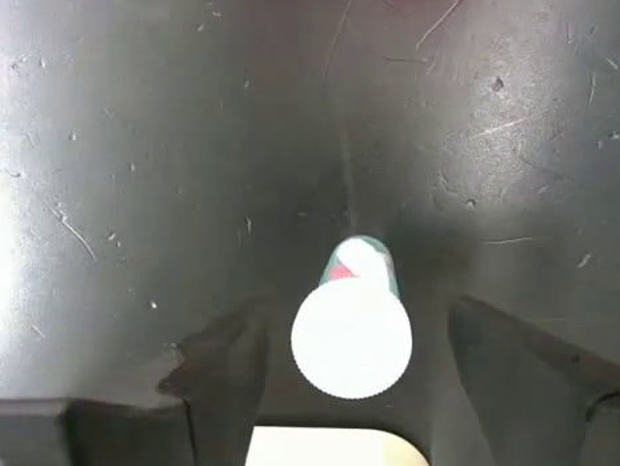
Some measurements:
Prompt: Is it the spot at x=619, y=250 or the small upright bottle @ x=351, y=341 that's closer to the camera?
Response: The small upright bottle @ x=351, y=341

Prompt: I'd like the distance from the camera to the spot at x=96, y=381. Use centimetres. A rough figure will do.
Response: 19 cm

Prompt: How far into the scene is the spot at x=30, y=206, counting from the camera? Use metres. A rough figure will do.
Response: 0.17 m

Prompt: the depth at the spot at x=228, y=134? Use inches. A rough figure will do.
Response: 6 in

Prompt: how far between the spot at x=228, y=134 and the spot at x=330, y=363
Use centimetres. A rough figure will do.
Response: 9 cm

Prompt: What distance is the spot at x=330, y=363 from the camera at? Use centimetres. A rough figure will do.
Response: 10 cm

